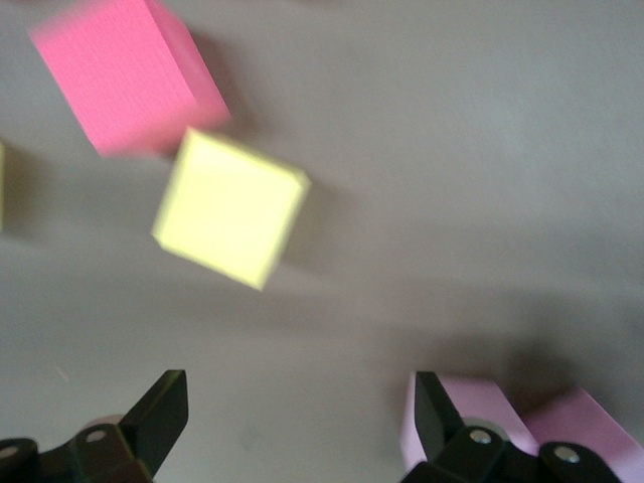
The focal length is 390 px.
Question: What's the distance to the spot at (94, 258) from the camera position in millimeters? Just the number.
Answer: 278

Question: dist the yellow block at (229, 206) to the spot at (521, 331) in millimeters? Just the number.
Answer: 218

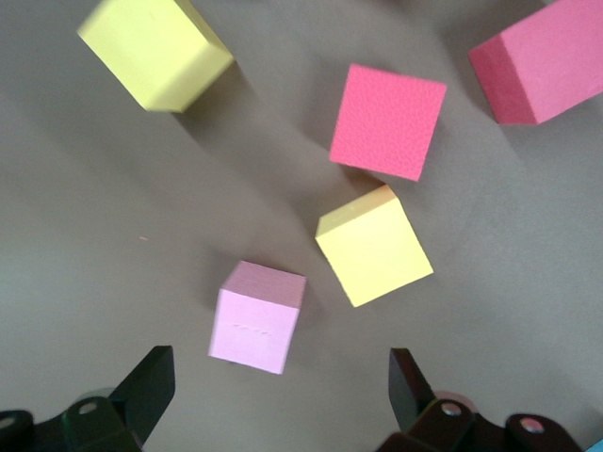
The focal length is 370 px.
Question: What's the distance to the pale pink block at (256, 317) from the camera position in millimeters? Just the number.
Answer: 279

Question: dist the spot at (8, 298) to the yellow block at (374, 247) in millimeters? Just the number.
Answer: 373

